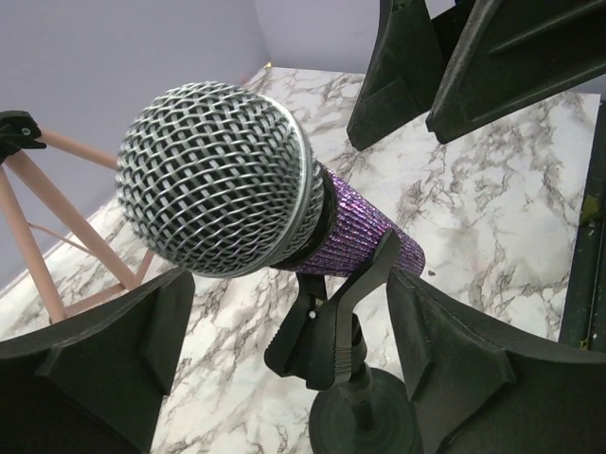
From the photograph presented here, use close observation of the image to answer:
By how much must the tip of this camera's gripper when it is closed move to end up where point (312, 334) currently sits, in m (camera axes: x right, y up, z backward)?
(0.010, -0.028, -0.019)

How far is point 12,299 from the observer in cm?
55.6

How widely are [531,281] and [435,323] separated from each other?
0.395 meters

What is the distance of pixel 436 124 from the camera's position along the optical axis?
139mm

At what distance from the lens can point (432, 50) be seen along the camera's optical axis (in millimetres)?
224

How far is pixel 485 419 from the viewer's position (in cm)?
7.0

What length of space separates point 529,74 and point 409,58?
0.308ft

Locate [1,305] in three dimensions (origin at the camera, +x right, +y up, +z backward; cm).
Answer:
(-45.8, -11.2, -55.1)

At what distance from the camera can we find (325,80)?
0.825m

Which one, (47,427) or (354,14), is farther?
(354,14)

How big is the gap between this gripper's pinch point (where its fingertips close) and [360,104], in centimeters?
12.3

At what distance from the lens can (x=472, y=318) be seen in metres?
0.093

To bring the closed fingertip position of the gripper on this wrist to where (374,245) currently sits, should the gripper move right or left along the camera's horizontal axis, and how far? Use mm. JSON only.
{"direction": "right", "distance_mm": 37}

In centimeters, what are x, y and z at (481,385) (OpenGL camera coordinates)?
(3.4, -3.0, -7.0)

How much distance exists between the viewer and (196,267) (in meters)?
0.091

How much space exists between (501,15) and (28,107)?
2.127 ft

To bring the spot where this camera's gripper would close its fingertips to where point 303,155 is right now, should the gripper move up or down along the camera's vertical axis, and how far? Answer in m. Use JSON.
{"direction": "up", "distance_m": 0.038}

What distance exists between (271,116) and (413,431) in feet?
1.116

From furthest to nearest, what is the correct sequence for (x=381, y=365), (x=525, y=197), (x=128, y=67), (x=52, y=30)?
1. (x=128, y=67)
2. (x=52, y=30)
3. (x=525, y=197)
4. (x=381, y=365)

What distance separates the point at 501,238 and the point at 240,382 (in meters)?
0.360

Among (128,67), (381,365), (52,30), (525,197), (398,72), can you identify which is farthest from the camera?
(128,67)

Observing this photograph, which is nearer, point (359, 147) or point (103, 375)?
point (103, 375)

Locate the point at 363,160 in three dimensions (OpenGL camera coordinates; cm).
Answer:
(9.5, 11.9, -61.7)

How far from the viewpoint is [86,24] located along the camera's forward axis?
1.906 ft

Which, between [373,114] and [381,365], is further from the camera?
[381,365]

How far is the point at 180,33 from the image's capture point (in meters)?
0.726

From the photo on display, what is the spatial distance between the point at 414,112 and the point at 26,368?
0.224 m
